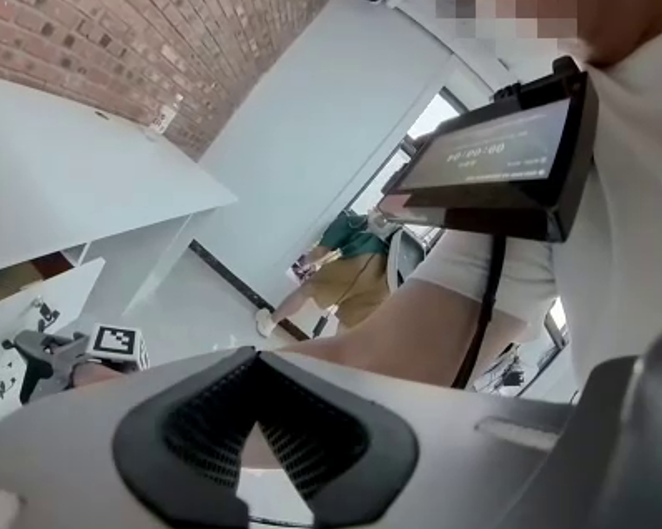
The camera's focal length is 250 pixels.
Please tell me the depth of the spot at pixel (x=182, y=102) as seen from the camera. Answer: 1018mm.
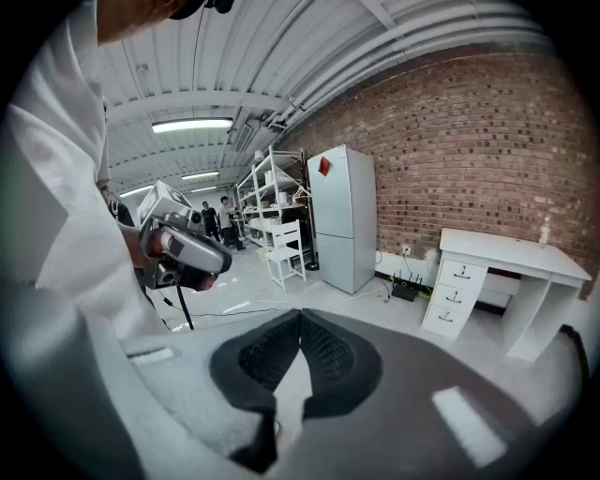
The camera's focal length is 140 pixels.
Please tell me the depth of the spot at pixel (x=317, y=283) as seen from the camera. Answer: 1876mm.
